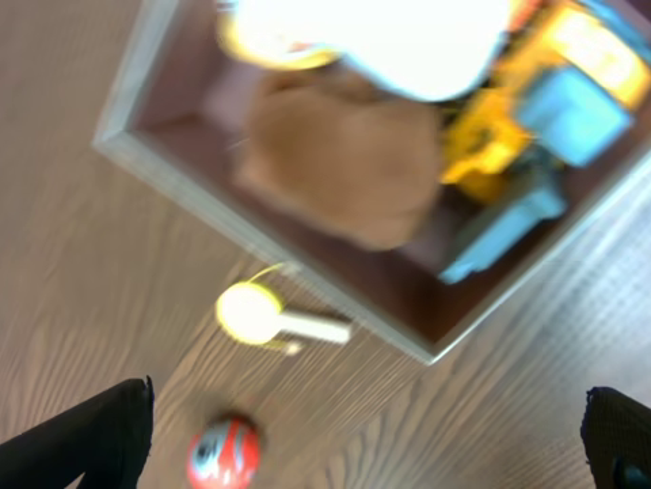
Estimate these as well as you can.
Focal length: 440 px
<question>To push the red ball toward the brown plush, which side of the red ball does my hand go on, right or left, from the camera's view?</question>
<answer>left</answer>
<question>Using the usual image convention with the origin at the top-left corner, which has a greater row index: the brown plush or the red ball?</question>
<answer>the red ball</answer>
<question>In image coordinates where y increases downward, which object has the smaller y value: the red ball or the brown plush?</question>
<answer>the brown plush</answer>
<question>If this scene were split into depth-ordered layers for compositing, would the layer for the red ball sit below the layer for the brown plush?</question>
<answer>yes</answer>
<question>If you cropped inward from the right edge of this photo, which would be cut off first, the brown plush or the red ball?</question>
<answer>the brown plush</answer>
